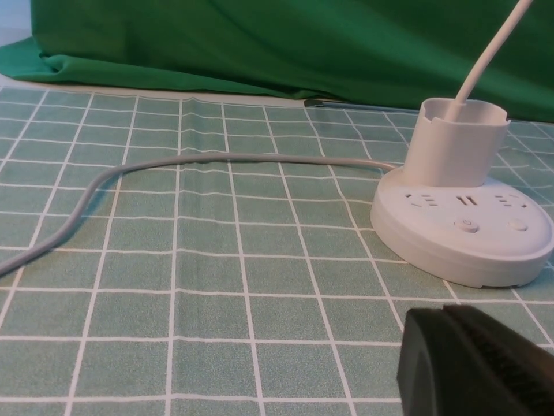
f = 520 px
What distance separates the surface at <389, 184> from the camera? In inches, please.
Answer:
16.9 inches.
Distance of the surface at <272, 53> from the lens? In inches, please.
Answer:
24.6 inches.
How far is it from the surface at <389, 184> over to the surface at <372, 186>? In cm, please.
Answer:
5.3 centimeters.
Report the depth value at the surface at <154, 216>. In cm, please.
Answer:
40.2 centimeters.
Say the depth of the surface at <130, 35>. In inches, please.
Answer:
23.8 inches.
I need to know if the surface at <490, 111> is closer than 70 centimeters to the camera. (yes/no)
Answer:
Yes.
